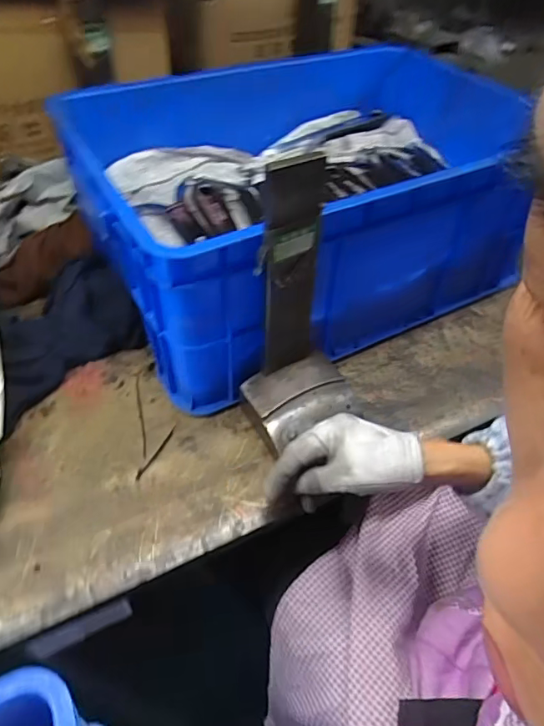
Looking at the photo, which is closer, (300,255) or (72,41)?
(300,255)

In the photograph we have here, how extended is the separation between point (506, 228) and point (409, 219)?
0.620ft

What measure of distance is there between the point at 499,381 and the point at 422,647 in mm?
288

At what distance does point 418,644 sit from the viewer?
1.498 feet

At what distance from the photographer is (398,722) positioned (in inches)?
16.61

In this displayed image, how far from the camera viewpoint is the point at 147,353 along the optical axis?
1.911ft

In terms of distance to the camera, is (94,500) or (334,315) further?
(334,315)

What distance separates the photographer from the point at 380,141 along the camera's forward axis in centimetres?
75.1

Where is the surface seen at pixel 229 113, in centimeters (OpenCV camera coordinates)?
(-6.0, -34.9, 70.8)

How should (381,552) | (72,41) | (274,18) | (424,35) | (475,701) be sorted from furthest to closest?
1. (424,35)
2. (274,18)
3. (72,41)
4. (381,552)
5. (475,701)

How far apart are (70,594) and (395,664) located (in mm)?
289

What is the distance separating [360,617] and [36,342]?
1.435 ft

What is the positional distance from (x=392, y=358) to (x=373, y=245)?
15.9cm

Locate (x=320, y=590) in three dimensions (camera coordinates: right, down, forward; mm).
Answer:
(49, 226, 503)

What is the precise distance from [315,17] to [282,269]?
95.9 cm

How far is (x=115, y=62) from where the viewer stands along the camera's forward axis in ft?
2.558

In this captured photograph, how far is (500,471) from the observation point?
41.0 centimetres

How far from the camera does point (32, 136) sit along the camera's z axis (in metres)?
0.751

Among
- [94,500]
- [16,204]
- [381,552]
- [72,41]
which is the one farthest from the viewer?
[72,41]

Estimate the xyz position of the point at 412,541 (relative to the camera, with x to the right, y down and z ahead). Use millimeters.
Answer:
(147, 187, 527)

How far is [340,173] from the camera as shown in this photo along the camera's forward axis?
0.667 meters

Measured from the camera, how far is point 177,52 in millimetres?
919

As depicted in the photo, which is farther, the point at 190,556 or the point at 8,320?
the point at 8,320
